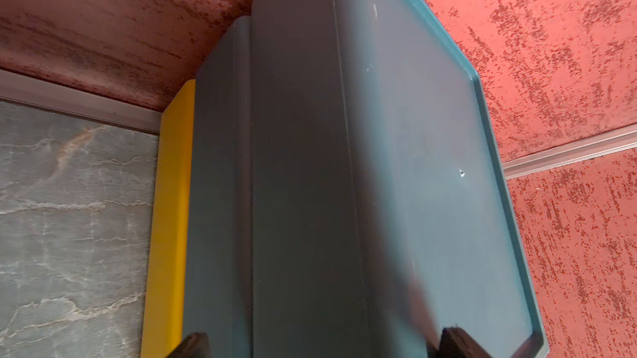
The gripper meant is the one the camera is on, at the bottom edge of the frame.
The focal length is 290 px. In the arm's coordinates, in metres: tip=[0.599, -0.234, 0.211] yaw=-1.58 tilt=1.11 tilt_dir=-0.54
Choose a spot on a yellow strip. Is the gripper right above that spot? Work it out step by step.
Yellow strip: pixel (171, 206)
Going straight down, the gripper lands at: (325, 344)
Gap right in the image ≈ -0.015 m
Gap up in the image ≈ 0.076 m
Image right, in the arm's axes = (cos(yaw), sin(yaw)) = (cos(-1.58), sin(-1.58)) = (-0.009, -1.000)
Image up, in the arm's axes = (-sin(yaw), cos(yaw)) = (1.000, -0.009)
Move = gap right * image right + gap up * image up = -0.015 * (-0.009, -1.000) + 0.076 * (1.000, -0.009) = (0.076, 0.014) m
Goal = tip + move = (0.599, -0.234) + (0.076, 0.014) = (0.675, -0.220) m
Length of the move = sqrt(0.076^2 + 0.014^2) = 0.077 m
Lined up (within 0.02 m)? 0.077 >= 0.02, so no
